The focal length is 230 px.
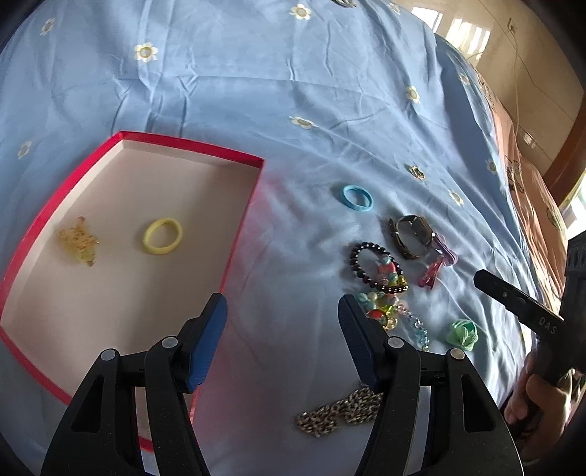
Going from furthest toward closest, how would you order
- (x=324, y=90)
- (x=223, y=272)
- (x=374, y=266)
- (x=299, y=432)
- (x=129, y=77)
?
(x=324, y=90)
(x=129, y=77)
(x=374, y=266)
(x=223, y=272)
(x=299, y=432)

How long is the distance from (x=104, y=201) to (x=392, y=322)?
32.0 cm

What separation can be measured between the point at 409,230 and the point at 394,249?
4.8 cm

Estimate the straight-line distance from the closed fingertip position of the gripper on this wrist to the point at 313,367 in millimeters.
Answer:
68

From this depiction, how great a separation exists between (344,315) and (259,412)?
9.7cm

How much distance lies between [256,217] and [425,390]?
239mm

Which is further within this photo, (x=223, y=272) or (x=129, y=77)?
(x=129, y=77)

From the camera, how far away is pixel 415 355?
0.207ft

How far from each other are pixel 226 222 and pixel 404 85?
0.53 metres

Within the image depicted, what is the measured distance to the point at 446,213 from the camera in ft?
0.95

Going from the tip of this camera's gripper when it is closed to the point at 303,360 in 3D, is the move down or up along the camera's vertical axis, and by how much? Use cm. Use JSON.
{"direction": "down", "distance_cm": 5.4}

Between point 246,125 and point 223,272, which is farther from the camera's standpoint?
point 246,125

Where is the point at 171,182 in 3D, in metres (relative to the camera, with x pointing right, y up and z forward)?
(-0.124, 0.065, 0.226)

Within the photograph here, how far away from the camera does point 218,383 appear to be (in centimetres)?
13.1

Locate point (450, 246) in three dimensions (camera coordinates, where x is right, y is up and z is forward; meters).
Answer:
(0.240, -0.009, 0.258)

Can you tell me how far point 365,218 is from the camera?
254 mm

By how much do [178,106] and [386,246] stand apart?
389 millimetres

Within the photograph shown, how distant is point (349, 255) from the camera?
220 mm

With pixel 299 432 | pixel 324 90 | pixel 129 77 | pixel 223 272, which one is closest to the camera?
pixel 299 432

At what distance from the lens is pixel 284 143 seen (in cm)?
28.7

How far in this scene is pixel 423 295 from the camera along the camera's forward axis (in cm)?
20.7

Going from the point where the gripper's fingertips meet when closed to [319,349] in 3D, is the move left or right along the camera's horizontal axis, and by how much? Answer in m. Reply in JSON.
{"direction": "right", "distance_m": 0.029}

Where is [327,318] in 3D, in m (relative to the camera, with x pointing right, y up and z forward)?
(0.037, -0.064, 0.176)

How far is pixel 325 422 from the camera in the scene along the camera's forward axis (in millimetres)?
123

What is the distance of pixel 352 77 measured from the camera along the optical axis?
0.38 metres

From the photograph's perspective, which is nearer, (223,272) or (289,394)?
(289,394)

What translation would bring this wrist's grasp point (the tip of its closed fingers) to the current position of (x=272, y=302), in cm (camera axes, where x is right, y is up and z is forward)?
(-0.8, -1.5, 4.6)
